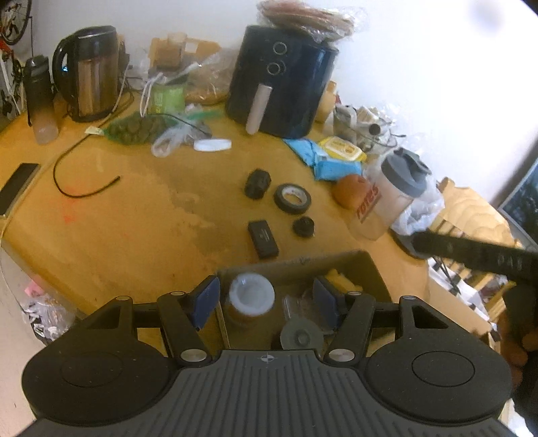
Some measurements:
### When handing tools across in bottom-to-top image order, which of the black air fryer or the black tape roll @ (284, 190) passes over first?
the black tape roll

### Rotating the picture 90 degrees counterclockwise, which would sit farther left, the black tape roll or the black air fryer?
the black air fryer

